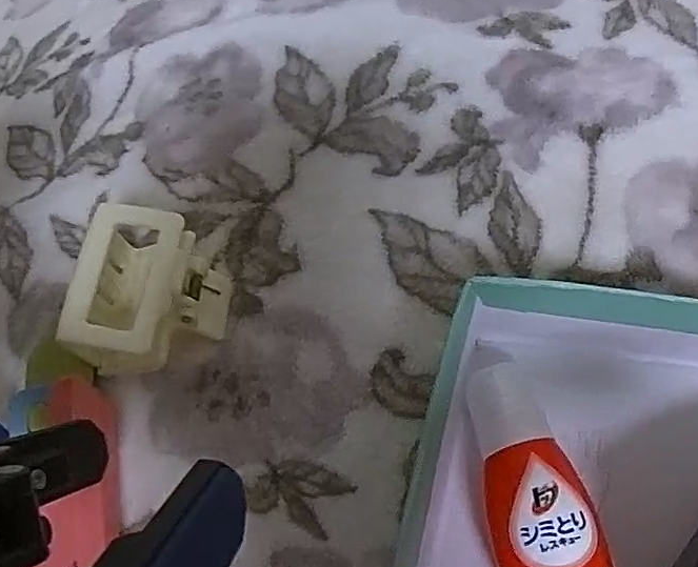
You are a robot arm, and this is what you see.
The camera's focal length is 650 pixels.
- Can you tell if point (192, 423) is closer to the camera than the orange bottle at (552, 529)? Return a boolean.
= false
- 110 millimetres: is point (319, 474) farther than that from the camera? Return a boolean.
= true
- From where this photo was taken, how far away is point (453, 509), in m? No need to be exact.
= 0.16
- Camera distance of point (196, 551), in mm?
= 95
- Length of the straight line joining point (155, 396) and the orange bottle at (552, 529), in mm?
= 131
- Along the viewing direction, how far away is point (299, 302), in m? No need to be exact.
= 0.21
